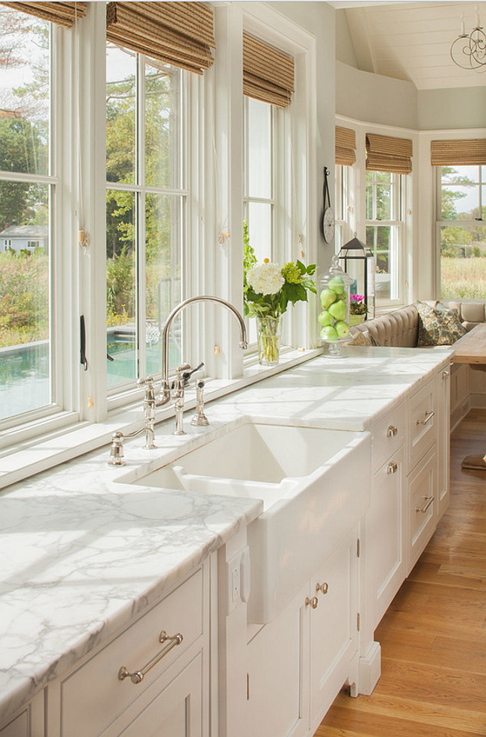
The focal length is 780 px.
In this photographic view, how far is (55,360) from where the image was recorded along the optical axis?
2186mm

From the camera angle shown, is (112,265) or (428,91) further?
(428,91)

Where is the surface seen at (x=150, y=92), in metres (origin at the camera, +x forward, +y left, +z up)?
(2.63, 0.31, 0.93)

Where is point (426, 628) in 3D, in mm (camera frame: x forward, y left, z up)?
(2922, -686, -970)

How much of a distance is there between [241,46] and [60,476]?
6.46ft

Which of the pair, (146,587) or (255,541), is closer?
(146,587)

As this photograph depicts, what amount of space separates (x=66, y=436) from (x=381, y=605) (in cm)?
131

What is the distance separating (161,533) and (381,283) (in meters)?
5.81

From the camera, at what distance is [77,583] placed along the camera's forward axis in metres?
1.25

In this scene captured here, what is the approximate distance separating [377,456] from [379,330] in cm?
321

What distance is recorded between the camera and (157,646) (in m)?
1.29

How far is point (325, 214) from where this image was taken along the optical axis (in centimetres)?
402

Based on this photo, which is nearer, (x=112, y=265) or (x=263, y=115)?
(x=112, y=265)

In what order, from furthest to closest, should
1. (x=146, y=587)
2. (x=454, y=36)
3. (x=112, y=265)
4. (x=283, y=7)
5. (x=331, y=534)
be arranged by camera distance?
(x=454, y=36) → (x=283, y=7) → (x=112, y=265) → (x=331, y=534) → (x=146, y=587)

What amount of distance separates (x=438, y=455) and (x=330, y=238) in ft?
4.18

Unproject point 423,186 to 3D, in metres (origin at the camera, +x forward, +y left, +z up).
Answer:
(7.30, -1.69, 1.70)

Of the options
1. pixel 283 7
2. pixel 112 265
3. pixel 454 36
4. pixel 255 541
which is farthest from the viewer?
pixel 454 36

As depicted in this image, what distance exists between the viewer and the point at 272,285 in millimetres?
3240

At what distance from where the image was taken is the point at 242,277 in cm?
315

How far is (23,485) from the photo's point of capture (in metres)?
1.78

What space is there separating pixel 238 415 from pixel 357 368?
110 centimetres

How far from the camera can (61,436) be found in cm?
209

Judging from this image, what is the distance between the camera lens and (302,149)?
382 centimetres
